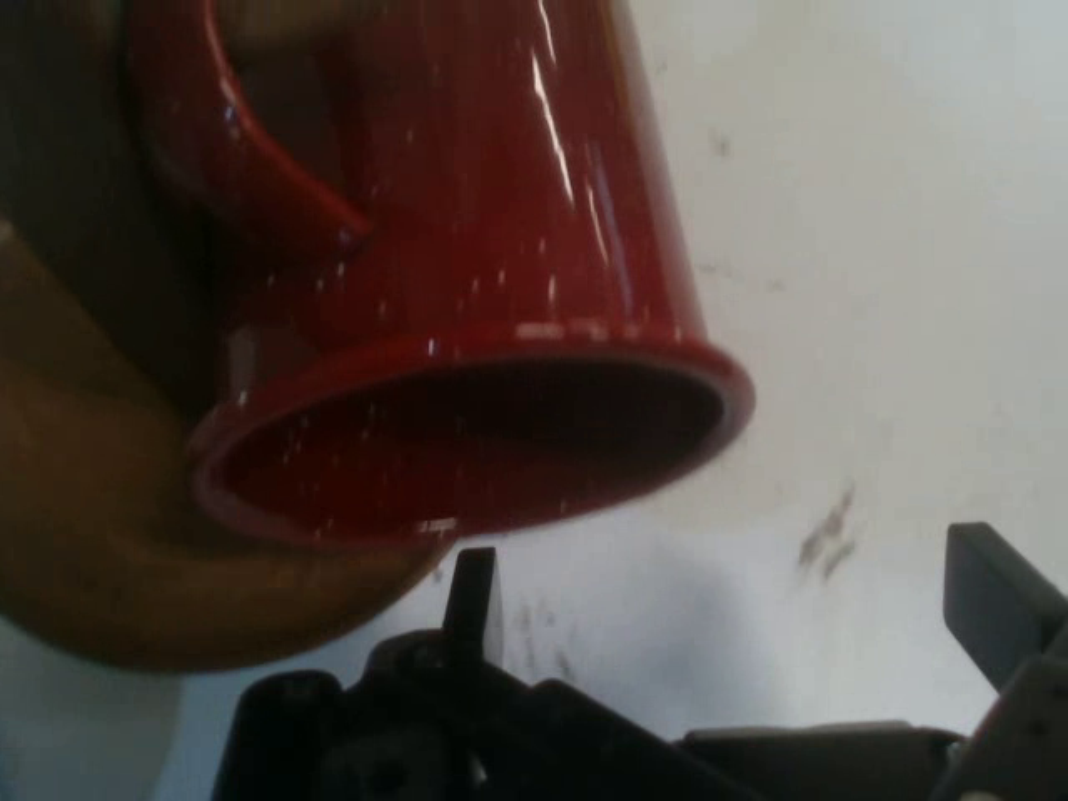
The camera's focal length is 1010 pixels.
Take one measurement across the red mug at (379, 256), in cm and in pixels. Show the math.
True size ≈ 7.6 cm
Edges: (220, 280), (674, 212)
Size in the image = sqrt((674 - 220)^2 + (280 - 212)^2) = 459 px
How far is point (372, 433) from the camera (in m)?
0.221
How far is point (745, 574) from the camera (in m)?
0.262
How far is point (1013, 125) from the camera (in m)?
0.313
